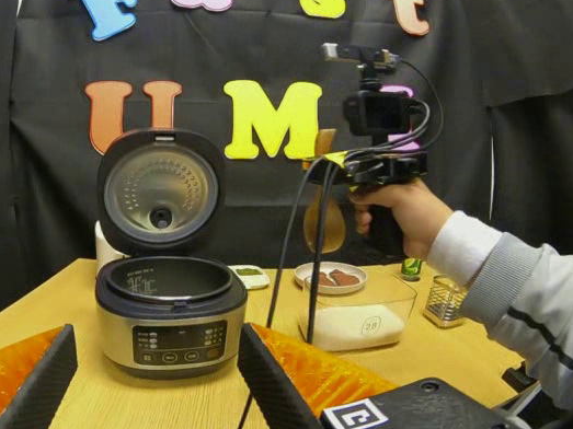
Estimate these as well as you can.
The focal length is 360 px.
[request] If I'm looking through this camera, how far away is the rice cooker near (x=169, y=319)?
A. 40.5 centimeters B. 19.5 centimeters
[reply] A.
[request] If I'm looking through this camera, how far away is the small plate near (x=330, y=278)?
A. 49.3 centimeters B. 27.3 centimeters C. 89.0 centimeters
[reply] C.
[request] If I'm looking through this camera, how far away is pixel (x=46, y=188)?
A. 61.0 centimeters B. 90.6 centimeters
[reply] B.
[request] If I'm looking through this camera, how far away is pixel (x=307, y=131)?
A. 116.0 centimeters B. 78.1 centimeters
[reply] A.
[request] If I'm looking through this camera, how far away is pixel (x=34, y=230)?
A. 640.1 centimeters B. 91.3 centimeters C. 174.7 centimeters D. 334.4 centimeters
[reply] B.
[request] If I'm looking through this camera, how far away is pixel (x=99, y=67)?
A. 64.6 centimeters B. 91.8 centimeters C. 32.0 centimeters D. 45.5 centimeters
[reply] B.
